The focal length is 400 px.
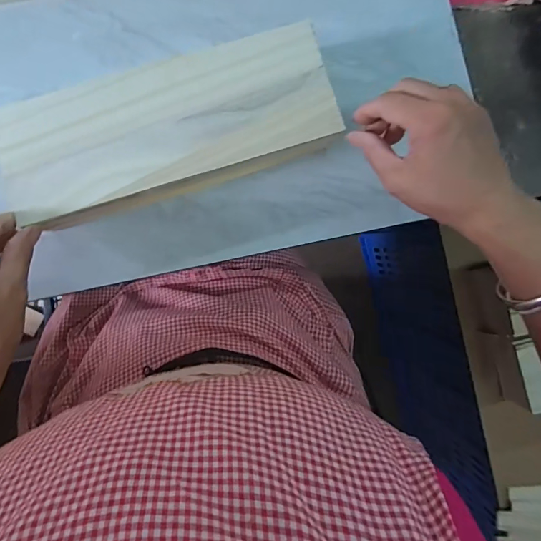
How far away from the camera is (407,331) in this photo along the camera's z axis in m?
0.980

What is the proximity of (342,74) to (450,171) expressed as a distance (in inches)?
7.36

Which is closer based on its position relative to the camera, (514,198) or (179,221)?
(514,198)

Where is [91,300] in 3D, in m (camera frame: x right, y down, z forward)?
(-0.203, 0.030, 0.443)

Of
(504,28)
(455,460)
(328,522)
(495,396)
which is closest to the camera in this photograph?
(328,522)

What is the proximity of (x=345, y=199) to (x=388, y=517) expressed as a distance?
0.275 meters

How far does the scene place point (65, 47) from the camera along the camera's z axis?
0.351 meters

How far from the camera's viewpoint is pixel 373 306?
42.65 inches

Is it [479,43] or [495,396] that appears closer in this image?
[479,43]

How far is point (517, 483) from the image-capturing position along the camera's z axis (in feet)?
2.315

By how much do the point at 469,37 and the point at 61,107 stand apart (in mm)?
423

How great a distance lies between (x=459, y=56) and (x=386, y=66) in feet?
0.239

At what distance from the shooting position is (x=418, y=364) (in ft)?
3.155

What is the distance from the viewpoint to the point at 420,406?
0.987 m

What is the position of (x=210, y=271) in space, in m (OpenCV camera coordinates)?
(-0.067, -0.002, 0.437)

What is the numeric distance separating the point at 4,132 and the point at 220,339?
0.255m

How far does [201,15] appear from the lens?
37.0cm

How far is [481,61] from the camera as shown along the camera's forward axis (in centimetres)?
42.8

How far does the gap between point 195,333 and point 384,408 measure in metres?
0.854

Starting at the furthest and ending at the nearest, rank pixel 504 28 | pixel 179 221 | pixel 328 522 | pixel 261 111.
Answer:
pixel 504 28
pixel 179 221
pixel 261 111
pixel 328 522

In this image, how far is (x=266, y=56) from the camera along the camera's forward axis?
316 millimetres

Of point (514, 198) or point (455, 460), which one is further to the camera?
point (455, 460)

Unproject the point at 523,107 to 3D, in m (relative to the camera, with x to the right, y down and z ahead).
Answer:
(0.263, -0.174, 0.424)
